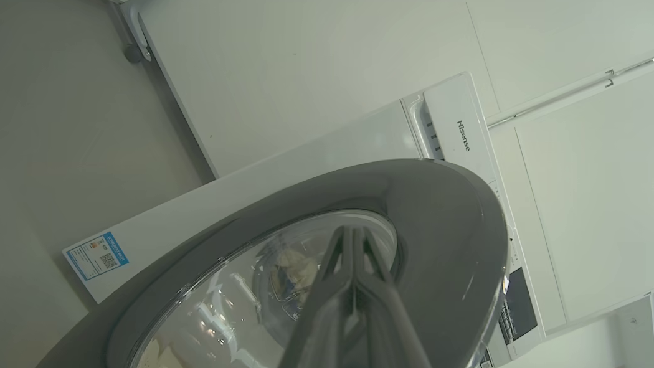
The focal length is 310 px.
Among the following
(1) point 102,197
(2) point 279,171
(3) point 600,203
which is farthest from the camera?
(3) point 600,203

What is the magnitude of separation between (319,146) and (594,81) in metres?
0.942

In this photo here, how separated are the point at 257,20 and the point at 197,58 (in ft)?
0.727

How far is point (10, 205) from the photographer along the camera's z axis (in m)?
0.471

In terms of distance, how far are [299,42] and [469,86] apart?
0.651m

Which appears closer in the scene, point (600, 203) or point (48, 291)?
point (48, 291)

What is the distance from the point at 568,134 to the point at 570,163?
0.309 feet

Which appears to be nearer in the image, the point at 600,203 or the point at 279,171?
the point at 279,171

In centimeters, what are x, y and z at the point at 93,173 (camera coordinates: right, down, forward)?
(-48.5, -2.2, 64.8)

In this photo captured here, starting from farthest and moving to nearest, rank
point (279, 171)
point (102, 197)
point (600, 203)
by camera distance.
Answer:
point (600, 203) → point (102, 197) → point (279, 171)

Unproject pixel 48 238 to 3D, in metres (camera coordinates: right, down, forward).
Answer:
(-0.468, 0.091, 0.514)

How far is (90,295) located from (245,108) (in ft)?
2.156

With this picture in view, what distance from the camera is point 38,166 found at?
537mm

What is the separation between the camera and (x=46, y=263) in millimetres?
500

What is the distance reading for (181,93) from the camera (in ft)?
3.313

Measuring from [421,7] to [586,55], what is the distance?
514 mm

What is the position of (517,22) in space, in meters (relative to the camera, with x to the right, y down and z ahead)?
(0.556, -0.472, 0.854)

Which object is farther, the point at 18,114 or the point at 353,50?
the point at 353,50

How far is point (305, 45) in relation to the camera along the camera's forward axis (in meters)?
0.950

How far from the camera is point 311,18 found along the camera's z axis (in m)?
0.932

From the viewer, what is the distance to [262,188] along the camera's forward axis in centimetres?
48.1

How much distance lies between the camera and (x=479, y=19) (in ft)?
2.842

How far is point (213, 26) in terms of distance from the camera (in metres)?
0.958
